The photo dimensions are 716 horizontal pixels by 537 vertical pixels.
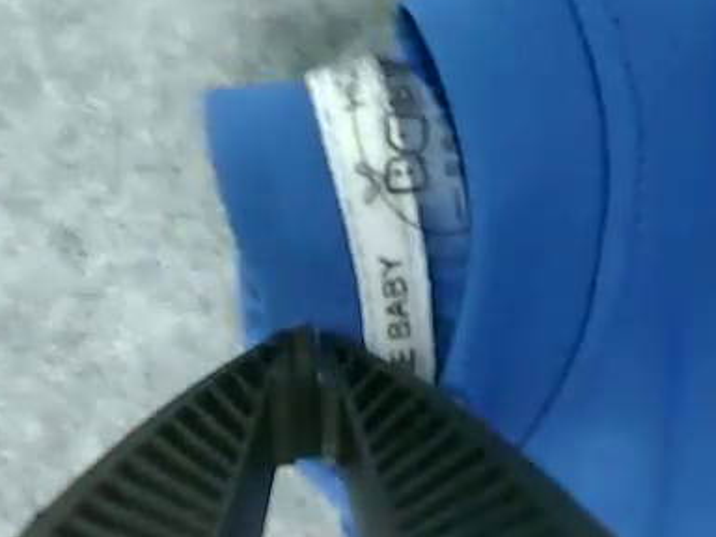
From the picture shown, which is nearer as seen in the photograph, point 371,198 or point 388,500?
point 388,500

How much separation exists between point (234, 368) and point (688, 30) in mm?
85

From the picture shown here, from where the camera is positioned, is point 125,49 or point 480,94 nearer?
point 480,94

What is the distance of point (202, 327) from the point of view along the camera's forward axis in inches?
5.99

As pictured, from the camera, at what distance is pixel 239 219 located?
0.132 metres

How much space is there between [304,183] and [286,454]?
4.0 centimetres

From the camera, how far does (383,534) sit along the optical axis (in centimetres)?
9.6

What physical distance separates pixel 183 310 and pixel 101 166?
1.16 inches

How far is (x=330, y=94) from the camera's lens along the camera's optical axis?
0.126 m

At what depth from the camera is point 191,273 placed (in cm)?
15.1

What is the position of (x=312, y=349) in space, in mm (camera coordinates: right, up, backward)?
(-7, -12, -130)

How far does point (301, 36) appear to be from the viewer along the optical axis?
14.0 centimetres

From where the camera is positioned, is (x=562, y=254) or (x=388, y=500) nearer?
(x=388, y=500)

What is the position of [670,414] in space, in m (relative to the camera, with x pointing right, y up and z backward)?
(0.049, -0.023, -0.133)

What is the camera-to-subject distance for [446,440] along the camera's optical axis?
0.344 ft

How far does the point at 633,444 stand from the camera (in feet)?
0.439

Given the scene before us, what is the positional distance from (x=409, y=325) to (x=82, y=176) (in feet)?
0.214

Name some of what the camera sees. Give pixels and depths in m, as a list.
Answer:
- white label (375,211): 0.128 m
